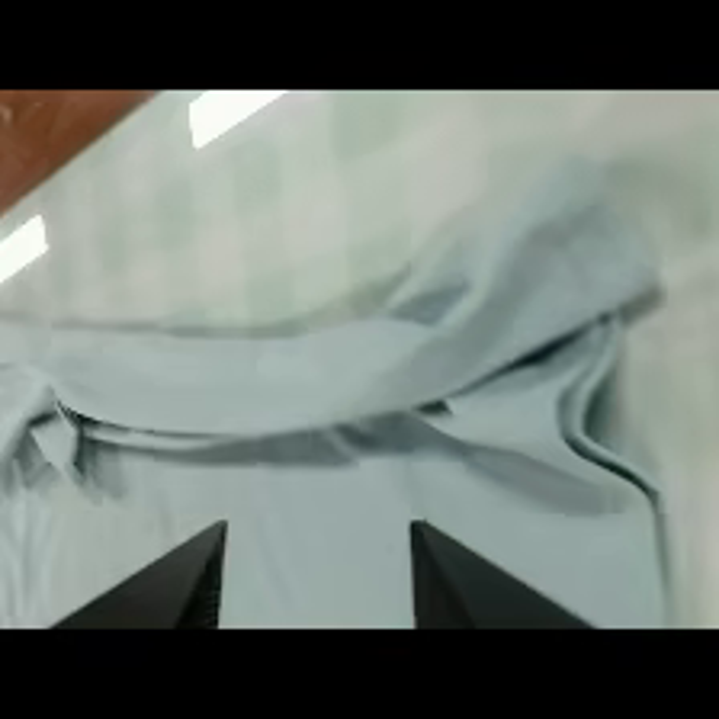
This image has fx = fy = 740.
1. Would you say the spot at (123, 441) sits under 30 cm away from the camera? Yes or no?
no
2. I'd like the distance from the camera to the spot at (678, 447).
25.6 cm
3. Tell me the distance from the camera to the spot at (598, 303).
26.9 cm
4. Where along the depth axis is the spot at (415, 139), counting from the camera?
32.0 cm
